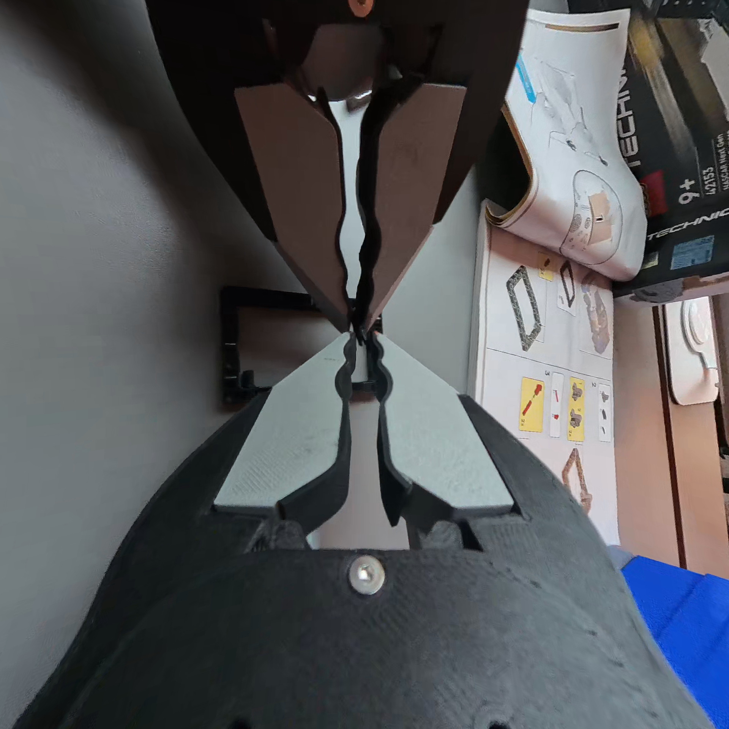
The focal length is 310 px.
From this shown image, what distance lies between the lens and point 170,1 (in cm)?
6.5

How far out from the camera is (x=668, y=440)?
14.83 inches

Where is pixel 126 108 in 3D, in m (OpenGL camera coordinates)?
(-0.106, 0.114, -0.136)

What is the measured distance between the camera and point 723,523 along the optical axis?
444 mm

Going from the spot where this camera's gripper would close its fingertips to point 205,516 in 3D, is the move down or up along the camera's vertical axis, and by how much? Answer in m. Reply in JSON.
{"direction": "down", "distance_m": 0.045}

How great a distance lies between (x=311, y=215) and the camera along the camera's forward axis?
0.339 feet

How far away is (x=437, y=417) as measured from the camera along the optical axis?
0.285ft

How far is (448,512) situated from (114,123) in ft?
0.65

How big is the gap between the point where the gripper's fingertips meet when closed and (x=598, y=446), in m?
0.28

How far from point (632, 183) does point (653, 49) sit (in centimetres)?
11.9

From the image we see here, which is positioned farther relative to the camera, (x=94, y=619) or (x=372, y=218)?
(x=372, y=218)

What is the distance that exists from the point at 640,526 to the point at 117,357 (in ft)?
1.58

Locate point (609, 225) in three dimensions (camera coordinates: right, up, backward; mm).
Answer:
(206, 116, -256)

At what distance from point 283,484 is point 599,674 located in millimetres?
58

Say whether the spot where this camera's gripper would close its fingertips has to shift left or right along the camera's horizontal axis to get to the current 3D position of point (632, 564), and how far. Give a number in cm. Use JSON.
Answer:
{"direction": "right", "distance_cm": 27.0}

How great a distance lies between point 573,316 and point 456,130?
0.25m

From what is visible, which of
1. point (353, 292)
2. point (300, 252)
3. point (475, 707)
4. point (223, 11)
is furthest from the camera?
point (353, 292)

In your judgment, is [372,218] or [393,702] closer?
[393,702]

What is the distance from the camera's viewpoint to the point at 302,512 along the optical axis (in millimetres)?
67

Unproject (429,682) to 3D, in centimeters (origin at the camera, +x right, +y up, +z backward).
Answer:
(0.8, -4.1, -3.9)

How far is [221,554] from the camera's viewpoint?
56 millimetres

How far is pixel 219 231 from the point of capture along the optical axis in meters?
0.15

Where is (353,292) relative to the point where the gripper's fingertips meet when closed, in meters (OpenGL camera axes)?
(-0.006, 0.029, -0.031)

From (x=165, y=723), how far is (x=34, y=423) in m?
0.13

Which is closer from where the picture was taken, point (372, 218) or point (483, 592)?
point (483, 592)

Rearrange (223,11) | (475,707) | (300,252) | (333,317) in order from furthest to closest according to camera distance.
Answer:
(333,317), (300,252), (223,11), (475,707)

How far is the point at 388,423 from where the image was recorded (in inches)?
3.32
